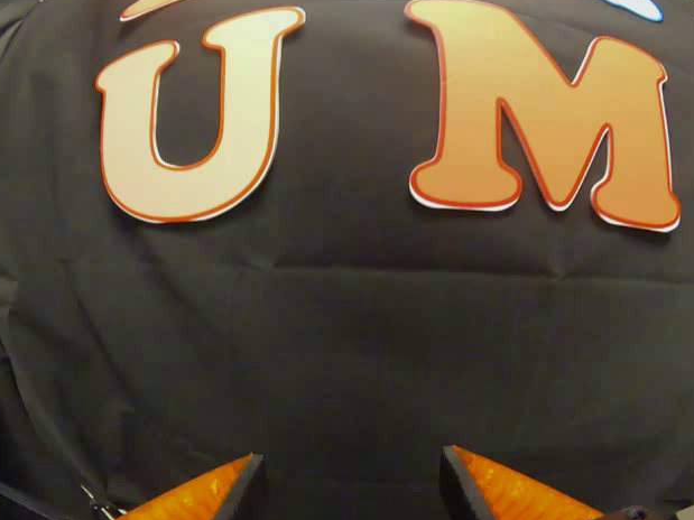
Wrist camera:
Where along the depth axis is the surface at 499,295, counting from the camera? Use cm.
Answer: 35.7 cm
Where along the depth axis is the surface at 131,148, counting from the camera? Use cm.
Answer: 39.0 cm
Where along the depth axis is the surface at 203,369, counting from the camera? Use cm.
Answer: 44.0 cm
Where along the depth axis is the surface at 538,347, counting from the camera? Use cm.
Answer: 36.1 cm
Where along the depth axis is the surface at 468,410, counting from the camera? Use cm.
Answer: 39.1 cm
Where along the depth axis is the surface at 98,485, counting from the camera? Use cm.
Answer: 46.0 cm
